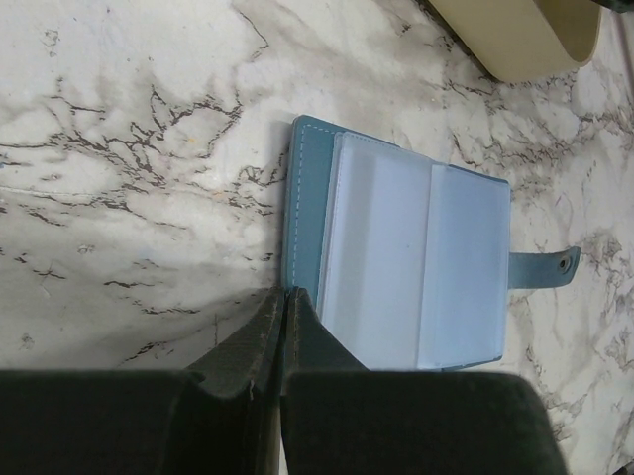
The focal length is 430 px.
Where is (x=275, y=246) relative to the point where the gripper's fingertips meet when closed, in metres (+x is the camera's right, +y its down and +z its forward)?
(-0.005, -0.017, 0.006)

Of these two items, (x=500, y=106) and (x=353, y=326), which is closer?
(x=353, y=326)

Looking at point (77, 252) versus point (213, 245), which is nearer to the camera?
point (77, 252)

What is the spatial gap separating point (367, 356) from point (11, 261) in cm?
12.7

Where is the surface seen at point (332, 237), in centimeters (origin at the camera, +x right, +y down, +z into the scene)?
(0.6, 0.0, 16.2)

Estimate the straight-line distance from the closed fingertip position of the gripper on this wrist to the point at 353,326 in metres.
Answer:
0.035

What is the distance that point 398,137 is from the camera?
19.8cm

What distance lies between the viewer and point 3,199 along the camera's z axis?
0.103 m

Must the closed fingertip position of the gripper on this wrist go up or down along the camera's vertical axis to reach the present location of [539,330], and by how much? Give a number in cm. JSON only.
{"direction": "down", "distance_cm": 4.3}

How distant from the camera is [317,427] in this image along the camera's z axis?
31 mm

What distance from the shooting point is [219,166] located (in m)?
0.140

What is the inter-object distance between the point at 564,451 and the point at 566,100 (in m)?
0.264

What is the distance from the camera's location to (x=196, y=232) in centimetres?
13.5

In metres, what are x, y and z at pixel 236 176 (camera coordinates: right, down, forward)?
(-0.027, -0.020, 0.144)

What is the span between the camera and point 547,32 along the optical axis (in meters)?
0.200

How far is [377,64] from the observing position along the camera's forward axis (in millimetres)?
189

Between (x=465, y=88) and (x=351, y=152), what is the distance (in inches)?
4.22

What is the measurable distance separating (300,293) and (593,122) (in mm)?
347

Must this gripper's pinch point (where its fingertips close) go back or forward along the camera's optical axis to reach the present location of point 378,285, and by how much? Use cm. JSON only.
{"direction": "forward", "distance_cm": 3.0}

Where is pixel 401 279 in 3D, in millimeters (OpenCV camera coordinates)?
(37, 18, 187)

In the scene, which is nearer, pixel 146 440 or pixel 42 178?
pixel 146 440

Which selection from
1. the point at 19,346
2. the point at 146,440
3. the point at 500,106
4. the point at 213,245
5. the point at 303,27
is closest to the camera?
the point at 146,440

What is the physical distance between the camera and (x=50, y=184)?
0.358ft

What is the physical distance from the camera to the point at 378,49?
190 mm

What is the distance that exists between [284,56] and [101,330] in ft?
0.365

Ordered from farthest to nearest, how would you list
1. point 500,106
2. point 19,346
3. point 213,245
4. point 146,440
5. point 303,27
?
1. point 500,106
2. point 303,27
3. point 213,245
4. point 19,346
5. point 146,440

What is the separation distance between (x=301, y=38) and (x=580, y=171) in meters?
0.280
